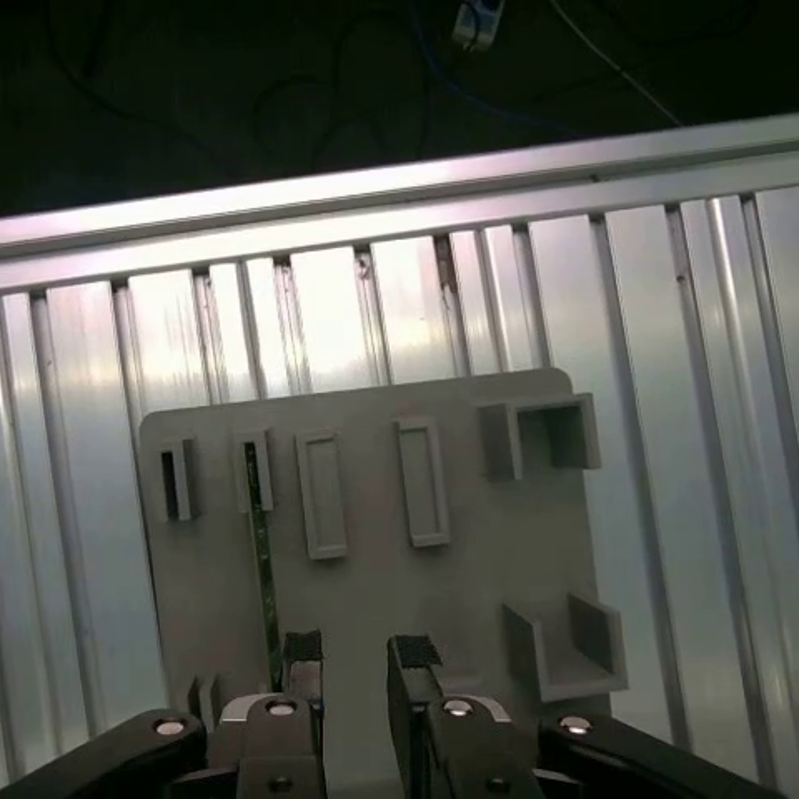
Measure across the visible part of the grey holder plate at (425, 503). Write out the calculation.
Physical size ≈ 20.5 cm
Edges: (159, 617), (592, 564)
Size in pixels = √((592 − 159)² + (617 − 564)²) = 436 px
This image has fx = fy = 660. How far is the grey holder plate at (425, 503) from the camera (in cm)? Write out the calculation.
Depth = focal length × physical size / size in pixels = 660 × 20.5 / 436 = 31.0 cm
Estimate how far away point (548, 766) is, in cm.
10.9
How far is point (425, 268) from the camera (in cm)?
32.4
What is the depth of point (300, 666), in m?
0.139
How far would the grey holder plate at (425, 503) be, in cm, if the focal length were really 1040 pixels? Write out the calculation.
Depth = focal length × physical size / size in pixels = 1040 × 20.5 / 436 = 48.9 cm
